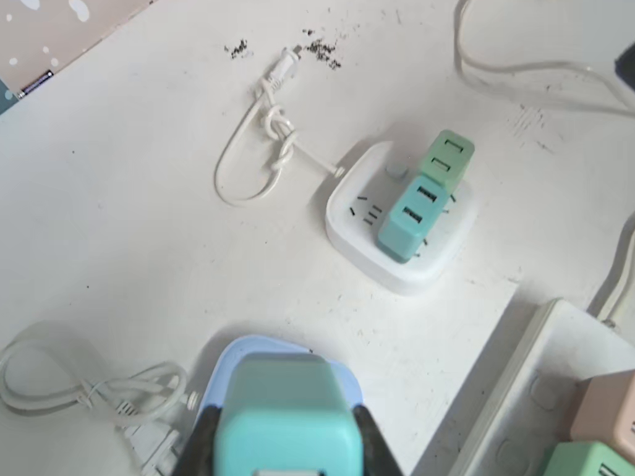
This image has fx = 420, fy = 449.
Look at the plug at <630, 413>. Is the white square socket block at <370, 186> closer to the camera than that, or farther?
Farther

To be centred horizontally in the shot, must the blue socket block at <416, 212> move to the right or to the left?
Left

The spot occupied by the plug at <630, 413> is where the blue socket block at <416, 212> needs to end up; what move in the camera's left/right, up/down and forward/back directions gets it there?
Right: 8.3 cm, down: 8.7 cm and back: 6.4 cm

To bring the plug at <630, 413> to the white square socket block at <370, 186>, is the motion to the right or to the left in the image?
Left

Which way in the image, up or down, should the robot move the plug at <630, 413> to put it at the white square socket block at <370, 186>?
Up

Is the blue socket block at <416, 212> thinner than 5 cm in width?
Yes

